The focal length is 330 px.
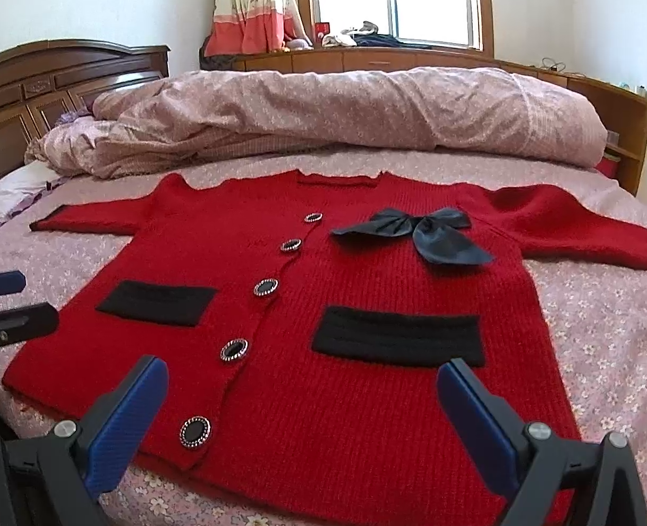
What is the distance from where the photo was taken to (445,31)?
6.896 ft

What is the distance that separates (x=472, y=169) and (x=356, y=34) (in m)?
2.227

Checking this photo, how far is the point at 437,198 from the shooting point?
41.5 centimetres

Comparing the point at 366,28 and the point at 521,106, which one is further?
the point at 366,28

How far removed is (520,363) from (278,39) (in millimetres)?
2619

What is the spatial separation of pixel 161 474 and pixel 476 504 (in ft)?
0.571

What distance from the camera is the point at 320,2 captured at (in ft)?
7.199

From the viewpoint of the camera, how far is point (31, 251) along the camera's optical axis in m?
0.394

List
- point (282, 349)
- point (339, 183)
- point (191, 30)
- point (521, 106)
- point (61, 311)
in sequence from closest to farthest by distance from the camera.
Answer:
1. point (282, 349)
2. point (61, 311)
3. point (339, 183)
4. point (521, 106)
5. point (191, 30)

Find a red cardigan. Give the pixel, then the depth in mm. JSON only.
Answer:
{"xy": [315, 328], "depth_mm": 231}

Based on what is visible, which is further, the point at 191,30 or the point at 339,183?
the point at 191,30

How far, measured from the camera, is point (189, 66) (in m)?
2.064

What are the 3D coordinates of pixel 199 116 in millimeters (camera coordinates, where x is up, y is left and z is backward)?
(317, 261, -617)

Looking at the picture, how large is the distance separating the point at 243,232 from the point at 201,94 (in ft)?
1.609

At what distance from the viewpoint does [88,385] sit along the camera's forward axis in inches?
7.17

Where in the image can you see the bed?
[633,328]

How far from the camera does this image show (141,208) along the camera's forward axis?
462mm

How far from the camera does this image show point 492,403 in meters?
0.082

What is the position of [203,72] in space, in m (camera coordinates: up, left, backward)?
(0.529, 0.322, -0.748)
